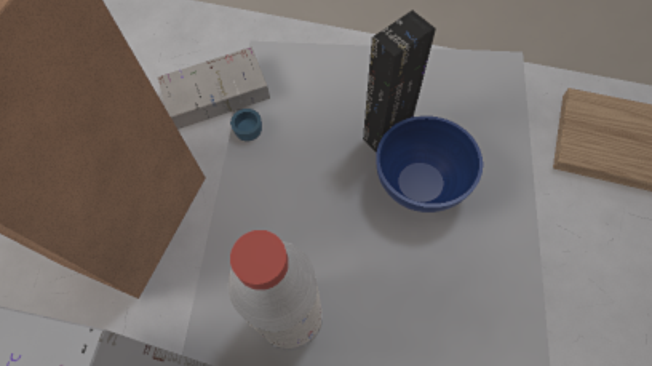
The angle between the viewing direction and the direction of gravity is 27 degrees.
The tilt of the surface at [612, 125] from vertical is 90 degrees.
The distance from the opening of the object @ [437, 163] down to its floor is 4.3 centimetres.
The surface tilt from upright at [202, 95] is 90 degrees.
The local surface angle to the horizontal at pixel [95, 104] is 90 degrees.
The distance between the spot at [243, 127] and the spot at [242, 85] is 4.3 centimetres.
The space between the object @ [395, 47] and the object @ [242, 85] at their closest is 11.3 centimetres.
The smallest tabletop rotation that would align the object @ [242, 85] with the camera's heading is 73 degrees.
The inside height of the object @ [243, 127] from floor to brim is 1.1 centimetres.
